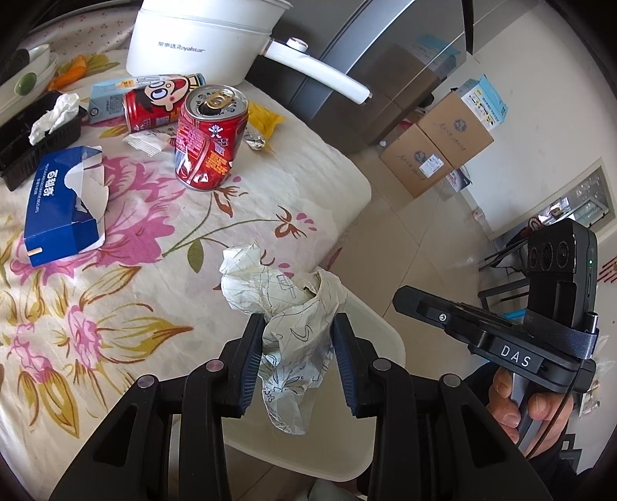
What's the depth to the spot at pixel (218, 290) (centimetres)?

16.0 centimeters

Next: the spot at pixel (174, 369) or the spot at pixel (287, 169), which is closer to the camera?

The spot at pixel (174, 369)

Tell me how far into the scene the spot at pixel (476, 245) sits, measured from the camera. Answer in centimetres.

167.5 centimeters

How far back from the lens is the spot at pixel (403, 130) (centimetres)?

105.8 centimeters

